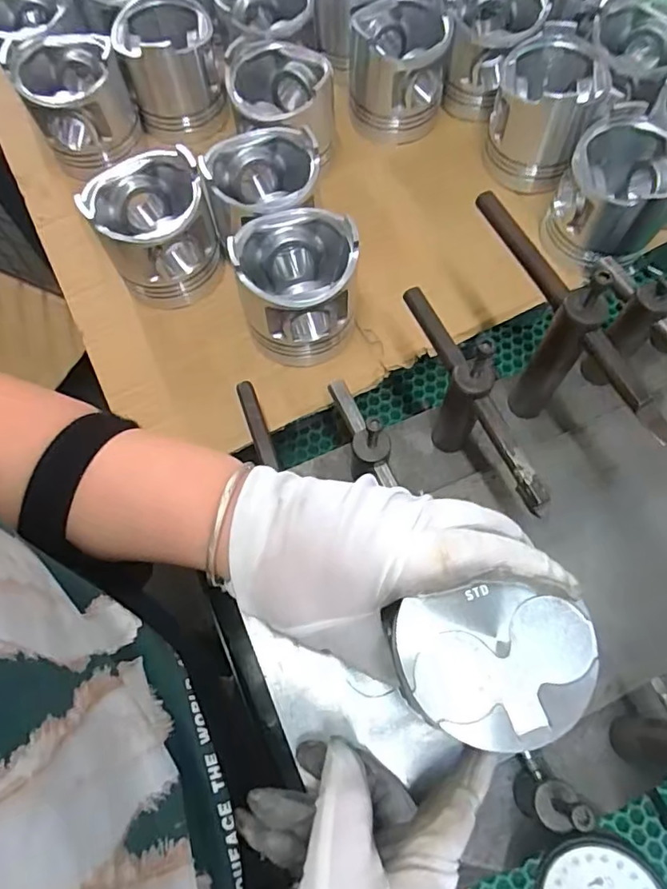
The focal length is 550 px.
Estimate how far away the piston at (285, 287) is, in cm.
39.5
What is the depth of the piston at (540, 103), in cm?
46.6
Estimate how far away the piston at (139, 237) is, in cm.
41.6
